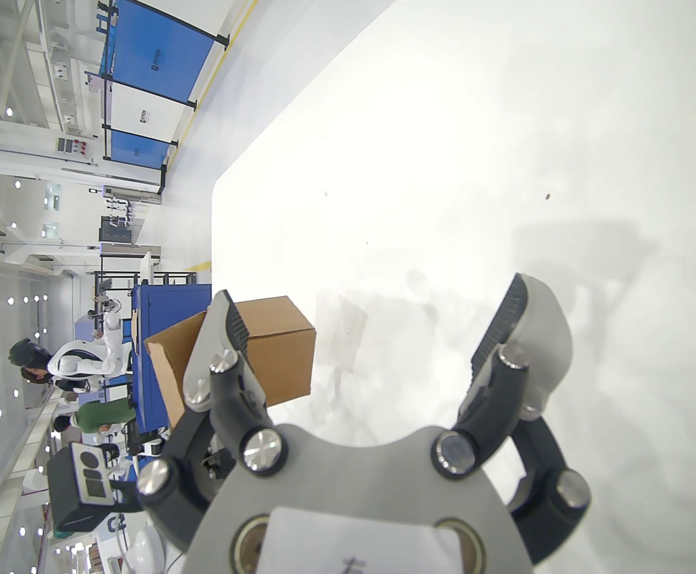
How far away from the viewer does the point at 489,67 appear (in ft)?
0.68

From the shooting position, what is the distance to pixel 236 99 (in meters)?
2.77

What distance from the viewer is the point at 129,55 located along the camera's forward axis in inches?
117.98

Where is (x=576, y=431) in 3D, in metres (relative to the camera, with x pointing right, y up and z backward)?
(0.143, -0.100, -0.164)

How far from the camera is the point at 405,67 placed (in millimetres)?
264

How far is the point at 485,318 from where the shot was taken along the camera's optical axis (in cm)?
20.6

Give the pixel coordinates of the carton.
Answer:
(278, 348)

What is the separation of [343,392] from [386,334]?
10.4 centimetres

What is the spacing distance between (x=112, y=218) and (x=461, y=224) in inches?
294.09

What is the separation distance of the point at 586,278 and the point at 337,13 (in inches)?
85.26

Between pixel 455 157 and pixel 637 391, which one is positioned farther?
pixel 455 157

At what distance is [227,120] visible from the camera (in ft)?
9.74

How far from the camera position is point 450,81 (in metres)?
0.23

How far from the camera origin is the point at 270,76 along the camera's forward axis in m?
2.19

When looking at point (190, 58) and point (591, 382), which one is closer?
point (591, 382)

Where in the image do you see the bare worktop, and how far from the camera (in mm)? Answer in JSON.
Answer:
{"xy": [435, 136], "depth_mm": 240}

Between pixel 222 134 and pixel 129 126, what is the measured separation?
115.68 inches

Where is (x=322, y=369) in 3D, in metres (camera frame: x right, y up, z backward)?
(-0.044, -0.125, -0.352)

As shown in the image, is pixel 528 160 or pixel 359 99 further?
pixel 359 99
